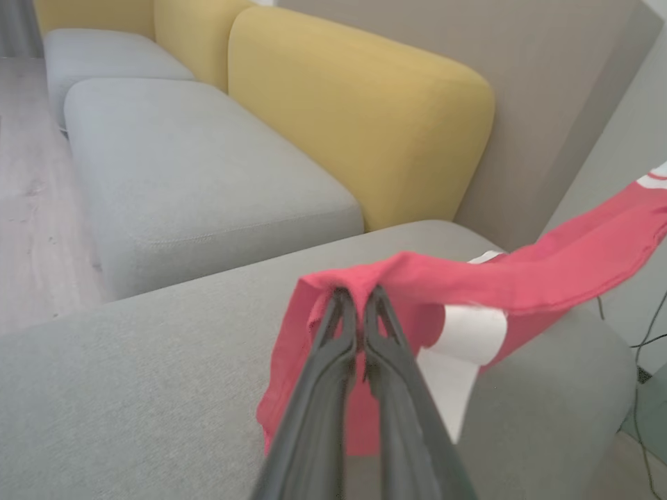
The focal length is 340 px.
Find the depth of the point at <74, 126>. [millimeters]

That's 1092mm.

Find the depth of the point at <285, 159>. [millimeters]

That's 980mm.

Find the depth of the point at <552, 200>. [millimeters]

That's 948mm.

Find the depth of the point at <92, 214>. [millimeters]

That's 803mm.

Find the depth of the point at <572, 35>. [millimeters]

That's 730mm.

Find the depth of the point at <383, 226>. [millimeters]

That's 932mm.

